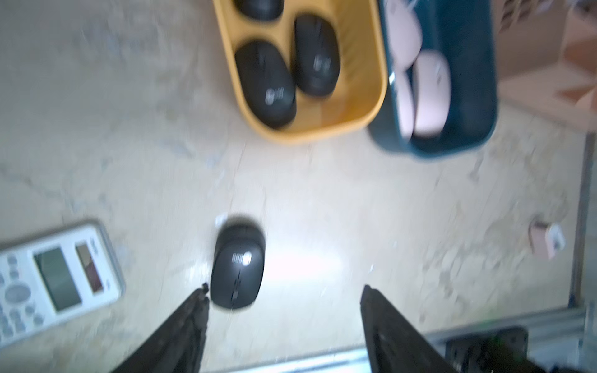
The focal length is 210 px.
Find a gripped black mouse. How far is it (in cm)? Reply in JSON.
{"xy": [237, 271], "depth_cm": 22.9}
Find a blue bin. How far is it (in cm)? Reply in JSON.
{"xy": [455, 21], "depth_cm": 29.1}
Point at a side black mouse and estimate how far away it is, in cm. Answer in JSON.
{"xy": [264, 74], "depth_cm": 22.5}
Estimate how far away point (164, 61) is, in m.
0.226
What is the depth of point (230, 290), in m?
0.229
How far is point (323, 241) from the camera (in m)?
0.285
